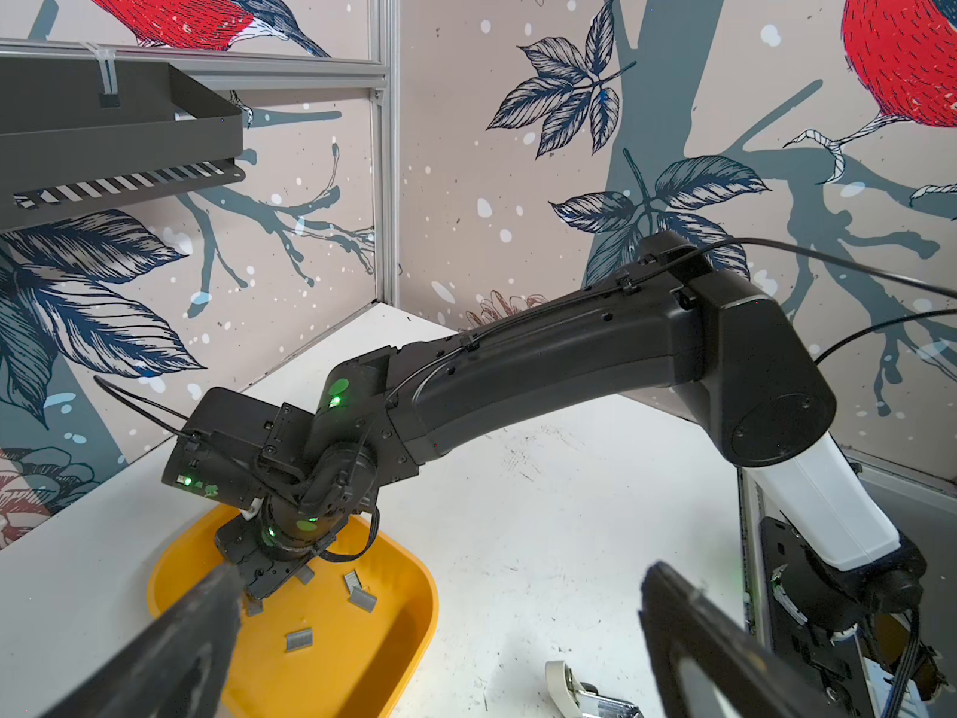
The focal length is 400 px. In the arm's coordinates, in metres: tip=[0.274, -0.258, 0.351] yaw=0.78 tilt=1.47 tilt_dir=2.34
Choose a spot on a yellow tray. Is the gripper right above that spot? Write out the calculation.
Yellow tray: pixel (365, 671)
Spot straight below the gripper: below the picture
Error right in the picture: about -0.051 m
Error up in the picture: about 0.112 m
Picture right, in the arm's axes = (cos(yaw), sin(yaw)) = (cos(0.78), sin(0.78)) = (0.711, 0.703)
Picture up, in the arm's axes = (-sin(yaw), cos(yaw)) = (-0.703, 0.711)
Move = error right * picture right + error up * picture up = -0.051 * (0.711, 0.703) + 0.112 * (-0.703, 0.711) = (-0.115, 0.044) m
Goal = tip + move = (0.274, -0.258) + (-0.115, 0.044) = (0.159, -0.214) m
Distance to move = sqrt((-0.115)^2 + 0.044^2) = 0.123 m
Lined up (within 0.02 m)? 0.123 >= 0.02, so no
